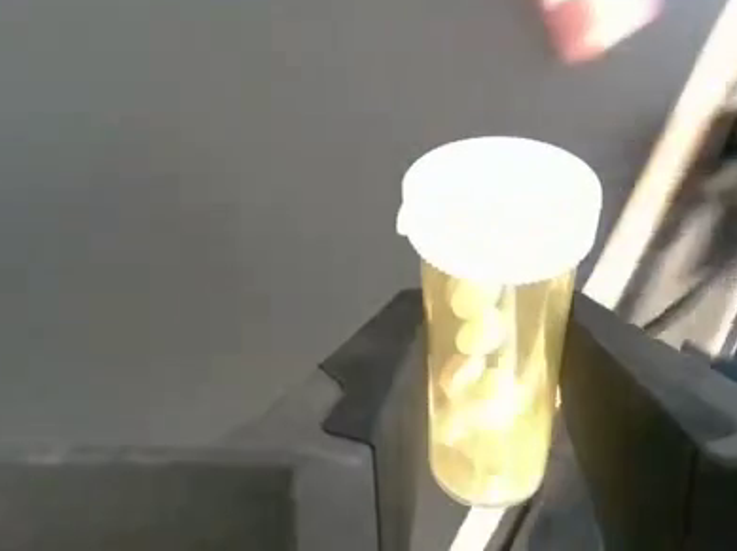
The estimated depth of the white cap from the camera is 8.8 cm.
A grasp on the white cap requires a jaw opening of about 2.7 cm.
